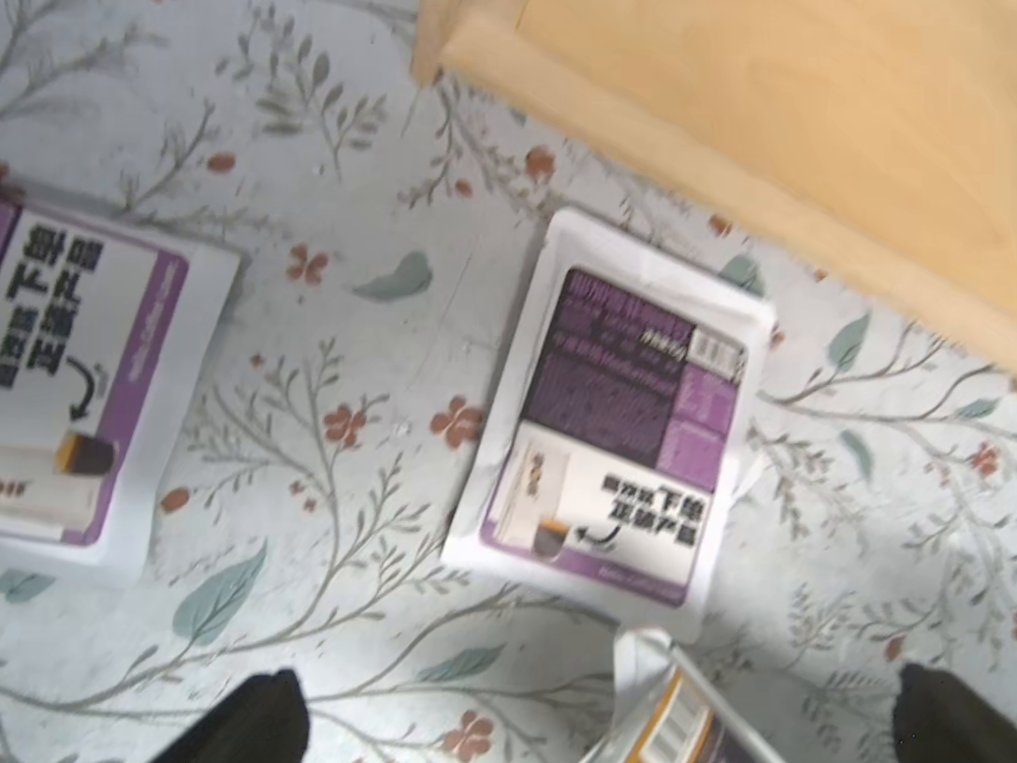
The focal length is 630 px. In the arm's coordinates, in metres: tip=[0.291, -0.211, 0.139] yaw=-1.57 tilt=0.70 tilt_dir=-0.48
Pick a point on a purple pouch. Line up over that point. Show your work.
Purple pouch: pixel (617, 437)
Spot straight below the gripper: (459, 565)
Gap right in the image ≈ 0.052 m
Gap up in the image ≈ 0.038 m
Image right, in the arm's axes = (cos(yaw), sin(yaw)) = (cos(-1.57), sin(-1.57)) = (0.001, -1.000)
Image up, in the arm's axes = (-sin(yaw), cos(yaw)) = (1.000, 0.001)
Move = gap right * image right + gap up * image up = 0.052 * (0.001, -1.000) + 0.038 * (1.000, 0.001) = (0.038, -0.052) m
New position = tip + move = (0.291, -0.211) + (0.038, -0.052) = (0.329, -0.263) m
Length of the move = sqrt(0.038^2 + (-0.052)^2) = 0.064 m
Lined up before the move (within 0.02 m)? 0.064 >= 0.02, so no
